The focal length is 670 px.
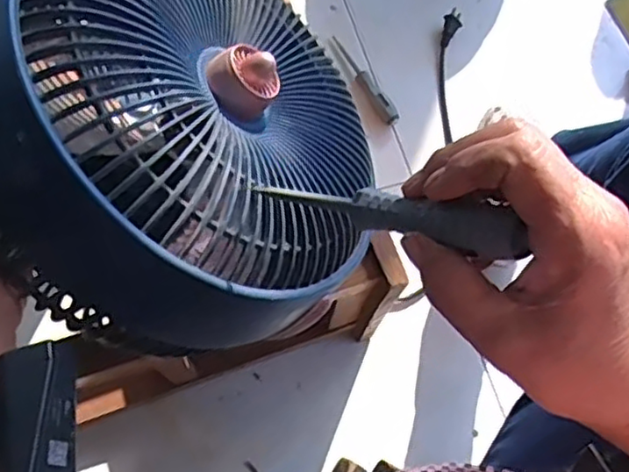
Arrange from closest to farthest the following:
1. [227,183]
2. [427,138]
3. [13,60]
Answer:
[13,60], [227,183], [427,138]

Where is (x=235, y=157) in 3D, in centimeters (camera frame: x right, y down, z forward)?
(-4.4, -4.4, 37.6)

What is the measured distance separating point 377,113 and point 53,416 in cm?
65.1

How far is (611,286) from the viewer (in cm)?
24.5

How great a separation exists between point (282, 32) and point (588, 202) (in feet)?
0.964

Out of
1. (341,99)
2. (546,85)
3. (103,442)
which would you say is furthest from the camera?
(546,85)

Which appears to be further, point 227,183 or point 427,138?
point 427,138

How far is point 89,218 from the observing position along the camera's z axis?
333 mm

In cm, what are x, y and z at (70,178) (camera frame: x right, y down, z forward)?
(-11.7, -2.8, 32.3)

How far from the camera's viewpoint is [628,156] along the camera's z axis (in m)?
0.443

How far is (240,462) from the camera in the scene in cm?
71.4

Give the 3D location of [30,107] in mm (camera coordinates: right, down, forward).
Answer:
(-136, -62, 322)

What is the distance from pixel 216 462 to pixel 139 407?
0.100 meters

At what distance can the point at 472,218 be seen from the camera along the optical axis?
264mm

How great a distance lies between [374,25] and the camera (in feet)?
3.032

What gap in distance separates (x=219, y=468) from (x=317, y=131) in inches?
16.51

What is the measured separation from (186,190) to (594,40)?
2.680ft

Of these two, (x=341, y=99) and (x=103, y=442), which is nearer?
(x=341, y=99)

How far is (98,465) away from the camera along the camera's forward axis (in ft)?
2.233

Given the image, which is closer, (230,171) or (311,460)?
(230,171)

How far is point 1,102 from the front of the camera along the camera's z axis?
330 mm

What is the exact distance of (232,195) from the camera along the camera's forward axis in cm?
36.6

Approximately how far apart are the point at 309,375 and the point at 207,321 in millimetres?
370
